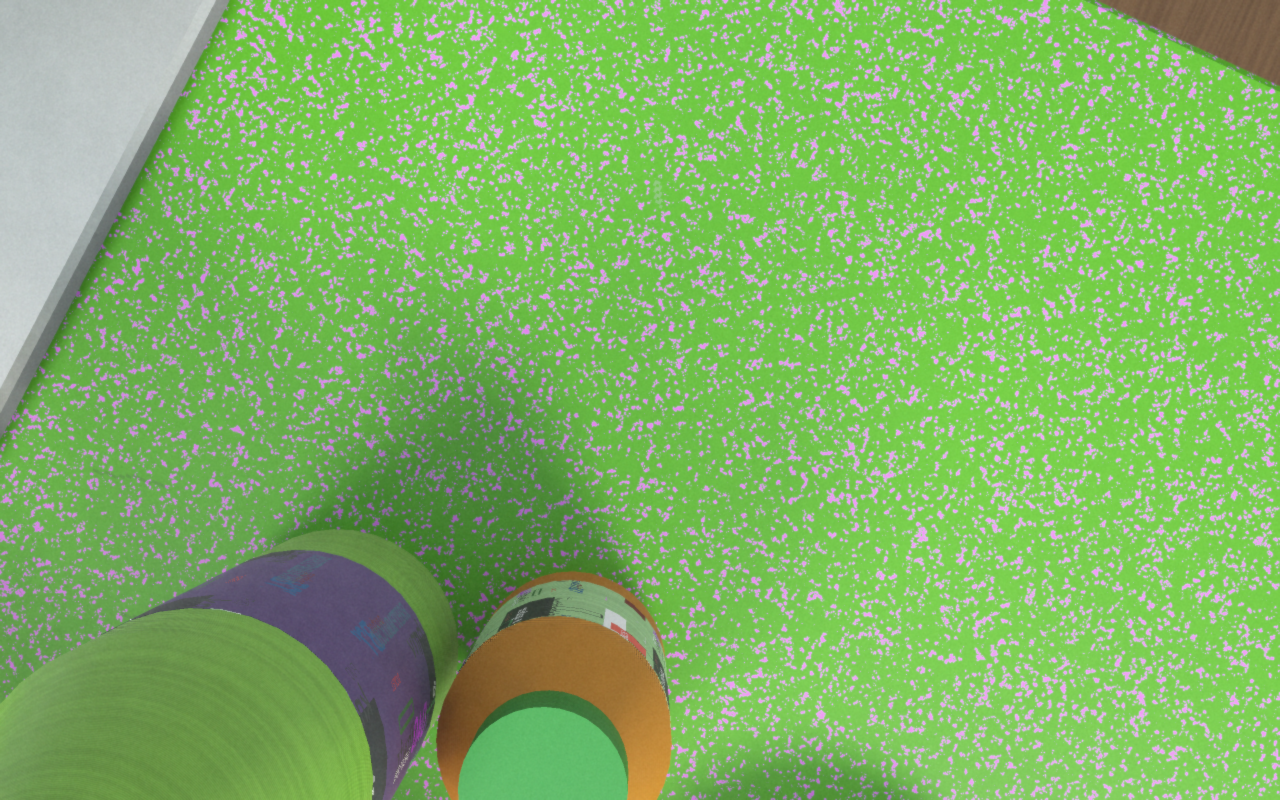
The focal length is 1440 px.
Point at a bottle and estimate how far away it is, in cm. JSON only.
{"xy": [560, 699], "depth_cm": 26.1}
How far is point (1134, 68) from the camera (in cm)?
35.7
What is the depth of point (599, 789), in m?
0.26
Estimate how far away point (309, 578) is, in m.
0.29
